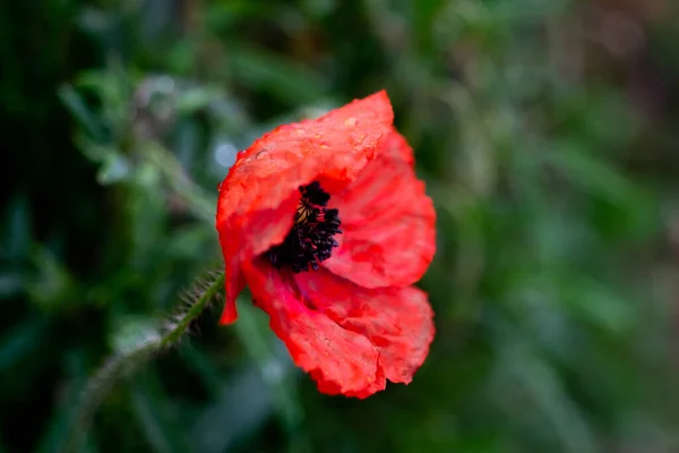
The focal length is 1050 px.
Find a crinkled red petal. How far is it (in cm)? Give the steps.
Location: (289, 170)
Edge pixels: (221, 245), (384, 93)
Size in the image = sqrt((384 - 221)^2 + (245 - 93)^2) = 223 px
Actual size: about 4.6 cm
Distance from the camera = focal length * actual size / size in the image = 1050 * 4.6 / 223 = 21.7 cm
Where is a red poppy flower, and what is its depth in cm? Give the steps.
Location: (334, 245)
Edge pixels: (307, 120), (363, 396)
Size in the image = sqrt((363 - 307)^2 + (396 - 120)^2) = 282 px
Actual size: about 6.4 cm
Distance from the camera = focal length * actual size / size in the image = 1050 * 6.4 / 282 = 23.8 cm
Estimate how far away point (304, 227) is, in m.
0.25
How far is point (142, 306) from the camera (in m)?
0.30
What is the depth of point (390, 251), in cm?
25.0
